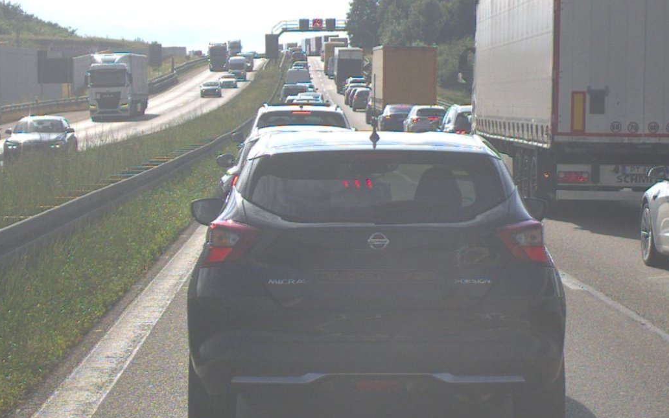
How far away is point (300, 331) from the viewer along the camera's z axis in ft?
32.3

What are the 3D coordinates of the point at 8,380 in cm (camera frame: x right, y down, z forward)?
(-176, 92, 1201)

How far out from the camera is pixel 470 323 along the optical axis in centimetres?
973

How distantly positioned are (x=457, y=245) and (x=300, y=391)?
0.94m

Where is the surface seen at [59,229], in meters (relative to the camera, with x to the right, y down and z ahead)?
(-2.29, 0.17, 18.52)

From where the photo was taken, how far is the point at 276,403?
33.7 ft

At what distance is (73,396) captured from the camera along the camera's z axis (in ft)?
40.4

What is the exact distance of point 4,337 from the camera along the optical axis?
12.5 metres

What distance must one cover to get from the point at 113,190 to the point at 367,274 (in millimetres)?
13912

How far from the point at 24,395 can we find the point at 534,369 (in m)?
3.41

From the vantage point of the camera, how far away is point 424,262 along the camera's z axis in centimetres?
971

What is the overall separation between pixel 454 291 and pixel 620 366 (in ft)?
14.5

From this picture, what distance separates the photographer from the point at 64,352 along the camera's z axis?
1406cm

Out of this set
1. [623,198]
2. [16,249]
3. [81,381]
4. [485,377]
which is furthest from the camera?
[623,198]

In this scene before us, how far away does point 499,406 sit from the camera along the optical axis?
32.5 feet

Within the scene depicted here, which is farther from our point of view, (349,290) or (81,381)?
(81,381)

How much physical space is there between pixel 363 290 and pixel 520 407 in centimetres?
96

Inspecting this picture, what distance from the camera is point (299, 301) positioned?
9822 mm

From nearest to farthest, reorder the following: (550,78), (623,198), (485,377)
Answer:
(485,377), (623,198), (550,78)

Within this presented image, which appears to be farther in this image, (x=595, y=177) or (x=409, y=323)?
(x=595, y=177)

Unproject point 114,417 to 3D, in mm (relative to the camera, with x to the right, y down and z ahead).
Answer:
(-1123, 1058, 11373)

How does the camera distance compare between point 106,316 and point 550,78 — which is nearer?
point 106,316

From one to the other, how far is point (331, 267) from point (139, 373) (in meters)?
3.92
